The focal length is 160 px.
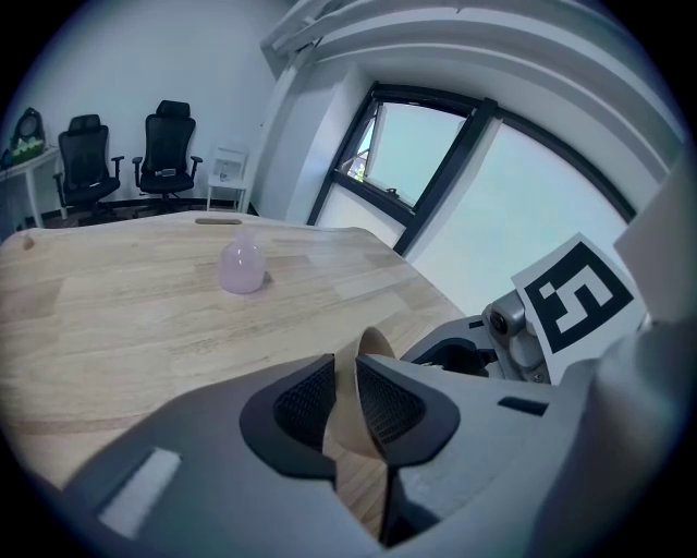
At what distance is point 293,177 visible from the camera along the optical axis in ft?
4.18

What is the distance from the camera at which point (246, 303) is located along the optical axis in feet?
0.75

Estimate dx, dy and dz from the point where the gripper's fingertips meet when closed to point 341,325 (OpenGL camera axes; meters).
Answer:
(-0.019, -0.034, -0.173)

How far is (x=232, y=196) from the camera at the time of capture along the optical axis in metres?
1.76

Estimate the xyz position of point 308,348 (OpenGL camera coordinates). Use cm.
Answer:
(-5.6, -10.4, -22.1)

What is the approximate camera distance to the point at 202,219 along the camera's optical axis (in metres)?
0.32

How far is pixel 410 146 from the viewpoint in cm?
103.2

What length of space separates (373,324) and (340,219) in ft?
4.13

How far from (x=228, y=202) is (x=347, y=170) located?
1.59 metres

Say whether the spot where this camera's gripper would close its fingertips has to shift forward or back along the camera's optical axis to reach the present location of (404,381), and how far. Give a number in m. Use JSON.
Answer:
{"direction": "back", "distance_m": 0.042}

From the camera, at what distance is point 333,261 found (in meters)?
0.45

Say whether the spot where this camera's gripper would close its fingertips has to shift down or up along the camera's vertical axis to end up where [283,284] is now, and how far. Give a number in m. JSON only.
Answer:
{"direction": "up", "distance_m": 0.036}

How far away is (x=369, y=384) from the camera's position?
8.9 centimetres

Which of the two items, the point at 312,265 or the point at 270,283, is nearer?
the point at 270,283

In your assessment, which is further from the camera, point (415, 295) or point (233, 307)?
point (415, 295)

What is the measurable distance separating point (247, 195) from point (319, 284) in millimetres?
1882

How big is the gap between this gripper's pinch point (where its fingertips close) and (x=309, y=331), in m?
0.15

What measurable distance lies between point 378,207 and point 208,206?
5.777ft

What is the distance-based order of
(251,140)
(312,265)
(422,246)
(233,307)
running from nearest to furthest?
(233,307) < (312,265) < (422,246) < (251,140)

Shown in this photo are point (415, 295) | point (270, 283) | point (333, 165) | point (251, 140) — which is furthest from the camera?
point (251, 140)

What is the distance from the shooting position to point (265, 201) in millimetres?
1704

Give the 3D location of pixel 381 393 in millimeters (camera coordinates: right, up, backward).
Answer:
(19, -64, -77)

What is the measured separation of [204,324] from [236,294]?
7.0 cm

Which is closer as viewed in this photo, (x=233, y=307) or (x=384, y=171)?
(x=233, y=307)

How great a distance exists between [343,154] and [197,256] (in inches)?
57.48

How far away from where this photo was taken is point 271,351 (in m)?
0.19

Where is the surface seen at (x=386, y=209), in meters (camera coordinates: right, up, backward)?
(0.266, 0.458, -1.082)
